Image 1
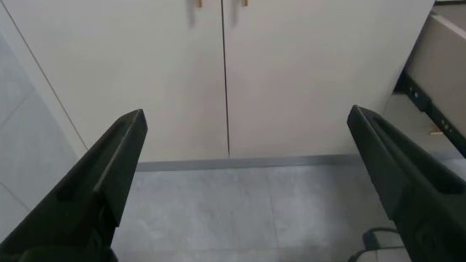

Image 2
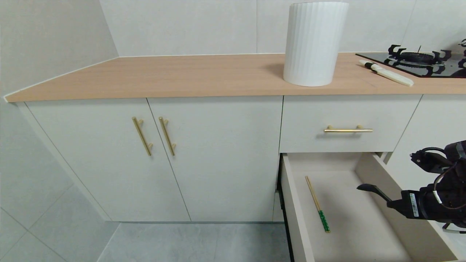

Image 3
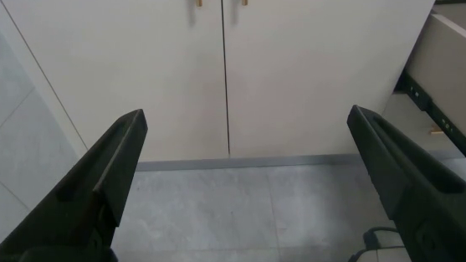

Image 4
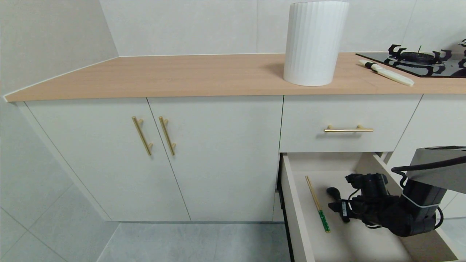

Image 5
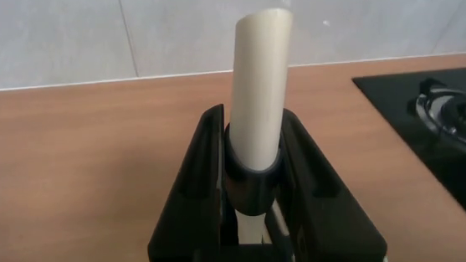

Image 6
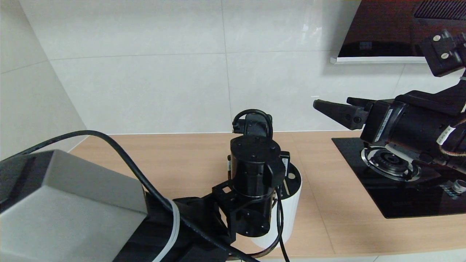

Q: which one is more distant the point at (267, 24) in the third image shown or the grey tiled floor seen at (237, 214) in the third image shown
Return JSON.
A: {"value": "grey tiled floor seen at (237, 214) in the third image shown"}
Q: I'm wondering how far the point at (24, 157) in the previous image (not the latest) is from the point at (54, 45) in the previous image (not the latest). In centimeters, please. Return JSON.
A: {"value_cm": 24.2}
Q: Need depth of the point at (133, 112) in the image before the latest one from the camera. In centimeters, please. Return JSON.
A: {"value_cm": 55.3}
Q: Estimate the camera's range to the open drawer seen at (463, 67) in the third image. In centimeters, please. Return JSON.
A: {"value_cm": 49.3}
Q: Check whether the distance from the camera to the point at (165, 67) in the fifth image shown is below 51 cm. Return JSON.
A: {"value": false}
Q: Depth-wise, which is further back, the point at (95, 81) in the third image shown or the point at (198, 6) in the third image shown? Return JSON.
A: {"value": "point at (95, 81) in the third image shown"}
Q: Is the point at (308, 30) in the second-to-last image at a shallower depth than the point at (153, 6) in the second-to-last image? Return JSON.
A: {"value": false}
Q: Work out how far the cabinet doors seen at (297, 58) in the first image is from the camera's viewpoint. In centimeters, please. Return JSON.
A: {"value_cm": 61.3}
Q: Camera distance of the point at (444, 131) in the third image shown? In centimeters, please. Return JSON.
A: {"value_cm": 54.7}
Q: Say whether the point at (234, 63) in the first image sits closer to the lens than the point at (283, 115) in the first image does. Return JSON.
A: {"value": true}
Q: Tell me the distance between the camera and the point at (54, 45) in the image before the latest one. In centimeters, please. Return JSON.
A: {"value_cm": 54.9}
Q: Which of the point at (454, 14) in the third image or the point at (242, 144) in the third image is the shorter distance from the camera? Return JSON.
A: {"value": "point at (454, 14) in the third image"}
